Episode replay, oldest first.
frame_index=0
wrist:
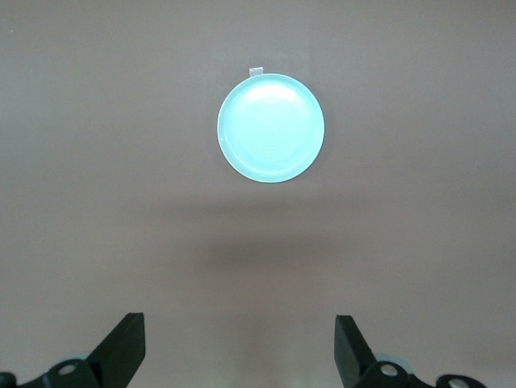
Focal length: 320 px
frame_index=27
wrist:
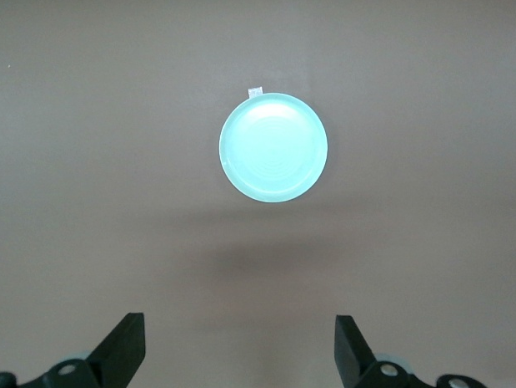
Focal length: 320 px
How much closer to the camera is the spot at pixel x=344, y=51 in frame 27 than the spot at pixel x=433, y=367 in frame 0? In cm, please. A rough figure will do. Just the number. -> 13
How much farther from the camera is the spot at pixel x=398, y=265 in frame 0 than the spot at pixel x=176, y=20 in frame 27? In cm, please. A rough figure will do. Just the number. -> 9
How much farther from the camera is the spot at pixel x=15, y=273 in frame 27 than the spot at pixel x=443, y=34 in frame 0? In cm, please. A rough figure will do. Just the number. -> 8
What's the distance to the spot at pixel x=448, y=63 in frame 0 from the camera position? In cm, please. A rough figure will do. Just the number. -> 54
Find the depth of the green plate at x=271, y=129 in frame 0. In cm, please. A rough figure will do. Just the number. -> 57
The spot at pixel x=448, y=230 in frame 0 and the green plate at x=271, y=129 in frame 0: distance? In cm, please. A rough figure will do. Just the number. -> 38
